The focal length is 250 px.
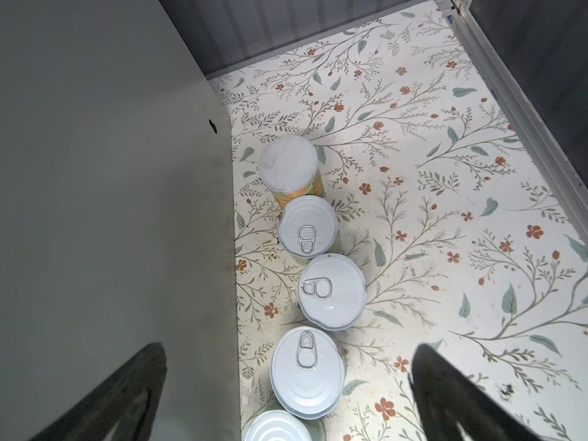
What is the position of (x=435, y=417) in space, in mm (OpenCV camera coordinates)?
(46, 60, 84)

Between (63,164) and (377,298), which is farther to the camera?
(377,298)

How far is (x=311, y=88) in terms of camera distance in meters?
0.46

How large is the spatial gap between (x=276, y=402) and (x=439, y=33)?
1.922 ft

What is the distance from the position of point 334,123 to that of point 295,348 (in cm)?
32.4

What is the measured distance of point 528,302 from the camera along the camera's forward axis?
28.3 cm

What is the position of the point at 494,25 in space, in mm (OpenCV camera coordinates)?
(348, -317, 439)

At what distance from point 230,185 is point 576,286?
1.463 ft

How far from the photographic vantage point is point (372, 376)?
0.960 feet

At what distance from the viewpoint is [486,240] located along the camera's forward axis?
313mm

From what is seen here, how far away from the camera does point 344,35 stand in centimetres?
48.1

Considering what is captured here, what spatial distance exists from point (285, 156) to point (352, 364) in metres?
0.25

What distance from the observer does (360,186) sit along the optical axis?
1.220ft

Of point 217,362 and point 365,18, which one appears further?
point 365,18

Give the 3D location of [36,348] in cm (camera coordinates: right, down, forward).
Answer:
(-12.7, 5.9, 12.3)

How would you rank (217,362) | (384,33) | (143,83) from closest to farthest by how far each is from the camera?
(143,83)
(217,362)
(384,33)

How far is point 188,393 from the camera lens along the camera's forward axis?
227 mm

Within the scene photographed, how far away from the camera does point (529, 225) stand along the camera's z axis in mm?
307

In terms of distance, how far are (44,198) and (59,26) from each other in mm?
118

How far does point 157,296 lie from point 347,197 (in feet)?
0.87

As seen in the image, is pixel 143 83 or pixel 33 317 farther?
pixel 143 83

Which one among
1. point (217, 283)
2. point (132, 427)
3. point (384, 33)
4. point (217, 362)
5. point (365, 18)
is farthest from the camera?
point (365, 18)

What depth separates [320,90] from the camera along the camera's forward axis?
17.74 inches
